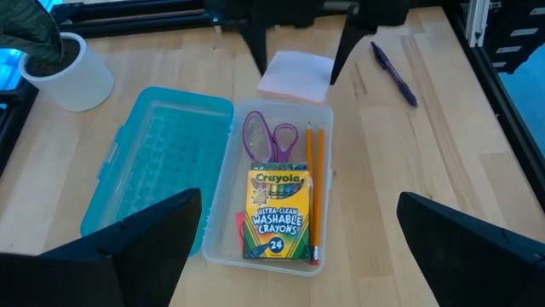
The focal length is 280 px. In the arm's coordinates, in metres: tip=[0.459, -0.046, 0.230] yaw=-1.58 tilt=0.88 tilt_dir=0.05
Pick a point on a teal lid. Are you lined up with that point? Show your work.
Teal lid: at (158, 170)
Going straight down, the gripper lands at: (298, 274)
Offset right in the picture: about -0.179 m
Offset up in the picture: about 0.129 m
Picture right, in the arm's axes = (cos(yaw), sin(yaw)) = (cos(-1.58), sin(-1.58)) = (-0.009, -1.000)
Picture up, in the arm's axes = (-sin(yaw), cos(yaw)) = (1.000, -0.009)
Move = offset right * picture right + offset up * picture up = -0.179 * (-0.009, -1.000) + 0.129 * (1.000, -0.009) = (0.131, 0.178) m
Target = tip + move = (0.459, -0.046) + (0.131, 0.178) = (0.590, 0.132) m
Length of the move = sqrt(0.131^2 + 0.178^2) = 0.221 m
Lined up (within 0.02 m)? 0.221 >= 0.02, so no
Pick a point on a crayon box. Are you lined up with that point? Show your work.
Crayon box: at (275, 211)
Going straight down, the gripper lands at: (298, 274)
Offset right in the picture: about -0.023 m
Offset up in the picture: about 0.061 m
Picture right, in the arm's axes = (cos(yaw), sin(yaw)) = (cos(-1.58), sin(-1.58)) = (-0.009, -1.000)
Picture up, in the arm's axes = (-sin(yaw), cos(yaw)) = (1.000, -0.009)
Move = offset right * picture right + offset up * picture up = -0.023 * (-0.009, -1.000) + 0.061 * (1.000, -0.009) = (0.061, 0.022) m
Target = tip + move = (0.459, -0.046) + (0.061, 0.022) = (0.520, -0.024) m
Length of the move = sqrt(0.061^2 + 0.022^2) = 0.065 m
Lined up (within 0.02 m)? 0.065 >= 0.02, so no
